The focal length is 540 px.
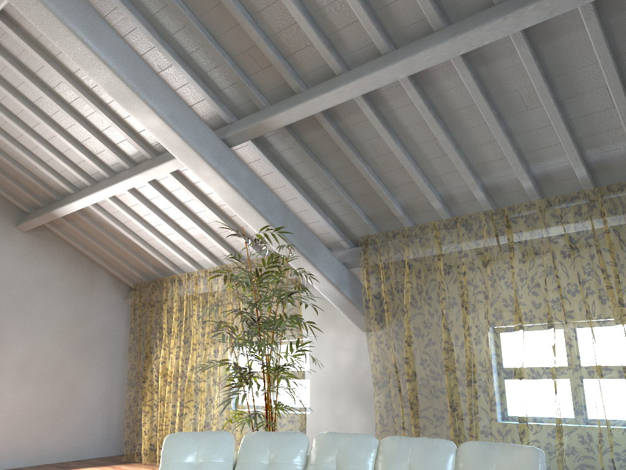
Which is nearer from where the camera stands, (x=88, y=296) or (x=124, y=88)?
(x=124, y=88)

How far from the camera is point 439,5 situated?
365cm

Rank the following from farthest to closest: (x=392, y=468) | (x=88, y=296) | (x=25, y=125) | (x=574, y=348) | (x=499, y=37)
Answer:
(x=574, y=348), (x=88, y=296), (x=25, y=125), (x=499, y=37), (x=392, y=468)

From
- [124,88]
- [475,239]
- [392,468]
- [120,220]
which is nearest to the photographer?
[392,468]

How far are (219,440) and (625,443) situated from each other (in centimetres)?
772

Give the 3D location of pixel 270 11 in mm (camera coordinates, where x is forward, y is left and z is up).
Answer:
(4051, 317, 1665)

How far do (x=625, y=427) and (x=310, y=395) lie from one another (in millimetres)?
5441

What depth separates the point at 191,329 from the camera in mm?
16625

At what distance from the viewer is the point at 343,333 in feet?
22.2

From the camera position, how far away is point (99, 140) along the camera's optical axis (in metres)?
5.84

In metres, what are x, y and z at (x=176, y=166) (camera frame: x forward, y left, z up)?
(5.48, 1.37, 0.69)

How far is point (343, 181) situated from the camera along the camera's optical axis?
535cm

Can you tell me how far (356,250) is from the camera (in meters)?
6.03

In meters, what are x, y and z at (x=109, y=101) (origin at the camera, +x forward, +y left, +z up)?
(5.38, 2.02, 1.33)

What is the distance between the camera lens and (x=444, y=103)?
14.0 ft

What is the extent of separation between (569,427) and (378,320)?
14.3 ft

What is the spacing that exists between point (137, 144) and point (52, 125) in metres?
1.04

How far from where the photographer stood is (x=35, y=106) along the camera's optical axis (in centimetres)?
579

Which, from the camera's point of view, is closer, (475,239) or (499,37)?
(499,37)

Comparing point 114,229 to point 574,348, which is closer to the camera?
point 114,229

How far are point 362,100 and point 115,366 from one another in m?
6.30

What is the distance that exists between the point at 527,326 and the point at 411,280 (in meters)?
2.72

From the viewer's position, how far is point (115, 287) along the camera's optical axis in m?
8.78
